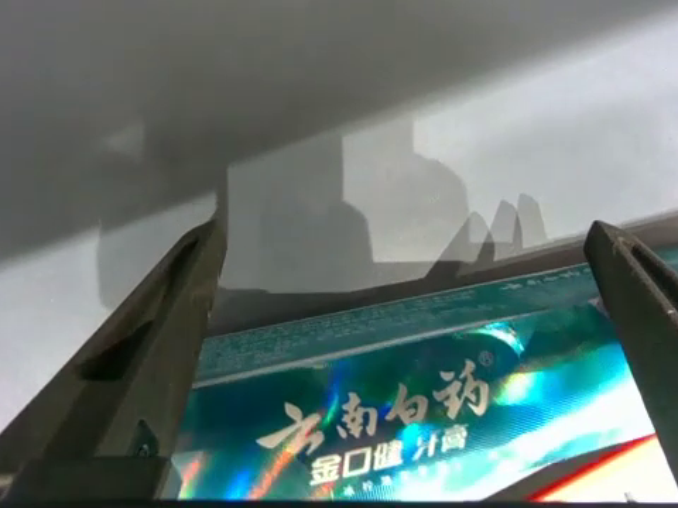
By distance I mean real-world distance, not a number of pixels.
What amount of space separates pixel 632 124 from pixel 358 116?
97mm

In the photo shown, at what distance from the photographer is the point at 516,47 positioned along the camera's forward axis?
0.16 m

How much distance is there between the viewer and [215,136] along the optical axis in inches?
6.22

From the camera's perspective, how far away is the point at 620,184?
0.15m

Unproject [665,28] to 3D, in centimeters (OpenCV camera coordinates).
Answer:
(12.0, -8.3, 16.2)

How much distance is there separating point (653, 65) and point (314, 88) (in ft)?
0.40

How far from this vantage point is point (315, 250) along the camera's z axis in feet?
0.51

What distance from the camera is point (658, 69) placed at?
6.29 inches

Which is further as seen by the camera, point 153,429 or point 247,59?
point 247,59

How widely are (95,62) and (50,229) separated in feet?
0.19

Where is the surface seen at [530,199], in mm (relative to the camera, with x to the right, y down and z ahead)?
(66, -19, 155)

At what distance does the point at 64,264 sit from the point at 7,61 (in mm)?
70

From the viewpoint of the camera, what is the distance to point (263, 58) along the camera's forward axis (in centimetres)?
16.0

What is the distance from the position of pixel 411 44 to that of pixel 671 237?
115mm

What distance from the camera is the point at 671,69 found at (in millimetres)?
160

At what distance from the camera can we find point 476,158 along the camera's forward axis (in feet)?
0.51

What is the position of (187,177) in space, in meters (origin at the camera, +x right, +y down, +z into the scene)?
(-0.050, -0.025, 0.157)

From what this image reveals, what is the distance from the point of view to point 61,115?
15.9 cm

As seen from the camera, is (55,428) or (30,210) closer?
(55,428)

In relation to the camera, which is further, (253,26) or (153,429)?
(253,26)

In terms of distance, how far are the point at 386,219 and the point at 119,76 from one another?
0.330 ft
